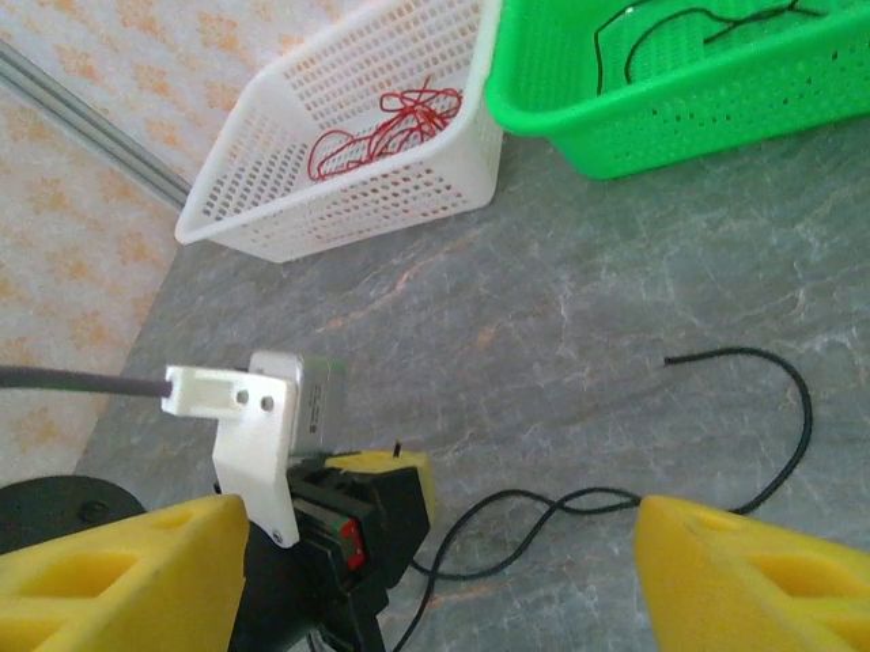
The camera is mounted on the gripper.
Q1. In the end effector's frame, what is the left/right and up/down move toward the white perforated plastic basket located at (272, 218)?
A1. Left: 14.9 centimeters, down: 5.0 centimeters.

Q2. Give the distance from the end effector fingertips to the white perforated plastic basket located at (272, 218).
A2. 42.2 centimeters.

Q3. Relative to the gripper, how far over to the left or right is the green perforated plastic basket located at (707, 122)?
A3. Right: 16.1 centimeters.

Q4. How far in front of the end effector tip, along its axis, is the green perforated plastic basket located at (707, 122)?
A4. 27.1 centimeters.

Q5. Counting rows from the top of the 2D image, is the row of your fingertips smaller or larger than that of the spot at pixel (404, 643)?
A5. Smaller.

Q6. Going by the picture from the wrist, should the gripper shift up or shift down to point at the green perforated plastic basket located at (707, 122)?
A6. Up.

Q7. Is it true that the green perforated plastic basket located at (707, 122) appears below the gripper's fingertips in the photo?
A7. No.

